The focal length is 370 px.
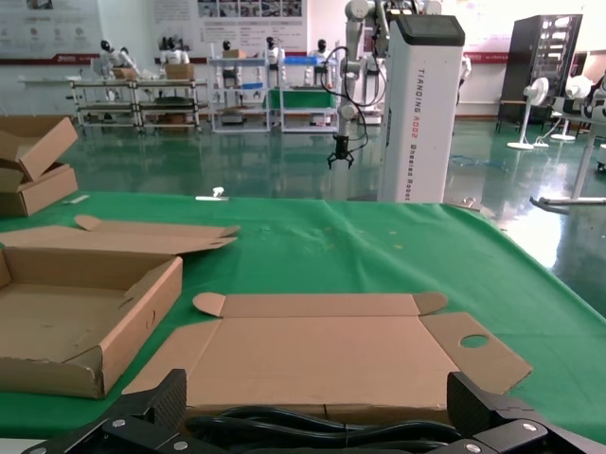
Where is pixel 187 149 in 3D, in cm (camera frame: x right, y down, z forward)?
(-124.5, -83.7, 395.3)

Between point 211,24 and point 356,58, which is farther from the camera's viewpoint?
point 211,24

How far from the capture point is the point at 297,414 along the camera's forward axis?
0.247m

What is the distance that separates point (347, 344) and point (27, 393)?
0.985 feet

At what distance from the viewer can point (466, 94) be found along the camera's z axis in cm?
518.8

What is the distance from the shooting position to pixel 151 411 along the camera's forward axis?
0.364 ft

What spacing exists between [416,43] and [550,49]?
4.176 metres

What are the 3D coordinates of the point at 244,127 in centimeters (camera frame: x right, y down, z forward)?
(-76.2, -128.9, 472.8)

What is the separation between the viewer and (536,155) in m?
4.060

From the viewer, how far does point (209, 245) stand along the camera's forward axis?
0.541 m

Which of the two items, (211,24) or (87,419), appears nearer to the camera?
(87,419)

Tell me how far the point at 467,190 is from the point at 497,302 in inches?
109.08

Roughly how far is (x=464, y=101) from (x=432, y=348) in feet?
18.502

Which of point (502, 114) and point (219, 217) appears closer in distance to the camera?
point (219, 217)

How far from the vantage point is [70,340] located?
1.341 ft

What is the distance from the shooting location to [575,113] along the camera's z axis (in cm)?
280.6

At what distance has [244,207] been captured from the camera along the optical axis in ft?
2.619
